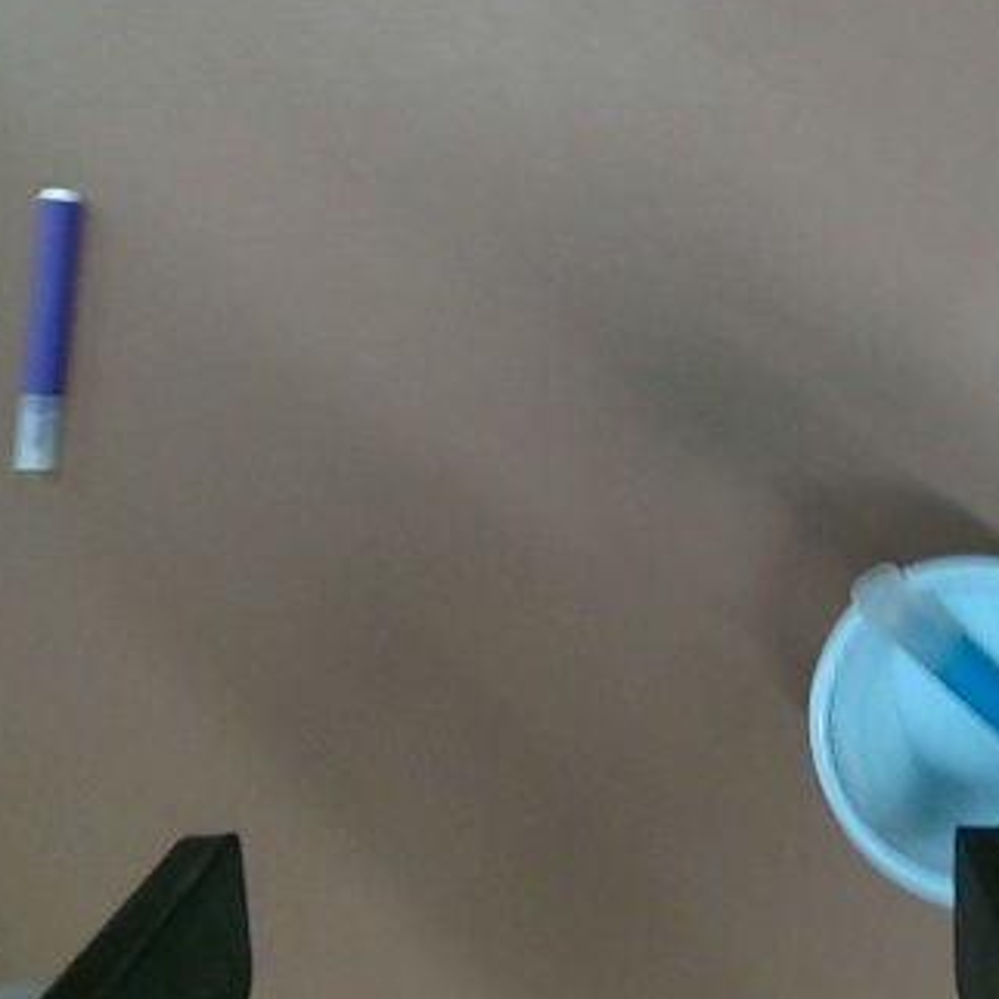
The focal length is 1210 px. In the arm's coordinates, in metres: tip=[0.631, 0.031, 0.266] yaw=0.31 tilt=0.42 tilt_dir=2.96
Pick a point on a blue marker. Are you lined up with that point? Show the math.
Blue marker: at (910, 615)
Where the gripper would land: (931, 639)
Offset right in the image: about 0.011 m
Offset up in the image: about 0.017 m
Image right, in the arm's axes = (cos(yaw), sin(yaw)) = (cos(0.31), sin(0.31)) = (0.952, 0.305)
Image up, in the arm's axes = (-sin(yaw), cos(yaw)) = (-0.305, 0.952)
Move = offset right * image right + offset up * image up = 0.011 * (0.952, 0.305) + 0.017 * (-0.305, 0.952) = (0.005, 0.020) m
New position = tip + move = (0.631, 0.031) + (0.005, 0.020) = (0.636, 0.051) m
Distance to move = sqrt(0.005^2 + 0.020^2) = 0.021 m
Lined up (within 0.02 m)? 0.021 >= 0.02, so no
